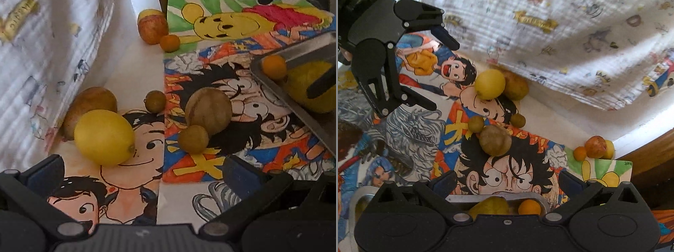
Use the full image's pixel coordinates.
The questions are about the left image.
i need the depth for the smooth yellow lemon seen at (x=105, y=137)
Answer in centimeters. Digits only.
22.3
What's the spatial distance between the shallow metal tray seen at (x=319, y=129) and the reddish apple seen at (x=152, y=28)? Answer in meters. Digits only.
0.363
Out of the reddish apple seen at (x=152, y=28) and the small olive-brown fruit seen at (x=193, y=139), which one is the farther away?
reddish apple
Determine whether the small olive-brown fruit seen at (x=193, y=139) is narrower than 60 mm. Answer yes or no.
yes
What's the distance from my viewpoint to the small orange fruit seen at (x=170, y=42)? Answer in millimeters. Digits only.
442
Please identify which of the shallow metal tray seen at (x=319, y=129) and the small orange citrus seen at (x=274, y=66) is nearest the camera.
shallow metal tray
